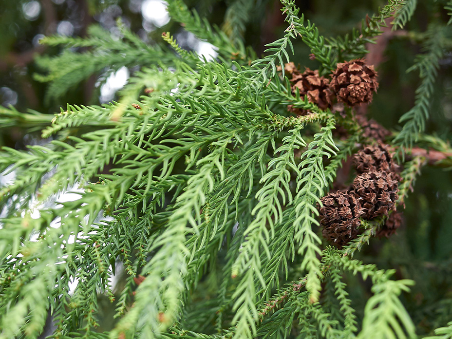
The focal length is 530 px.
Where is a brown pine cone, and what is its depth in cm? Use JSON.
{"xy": [340, 216], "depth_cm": 18.2}
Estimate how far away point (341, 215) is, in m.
0.18
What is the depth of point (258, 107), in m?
0.18
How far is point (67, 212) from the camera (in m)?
0.15
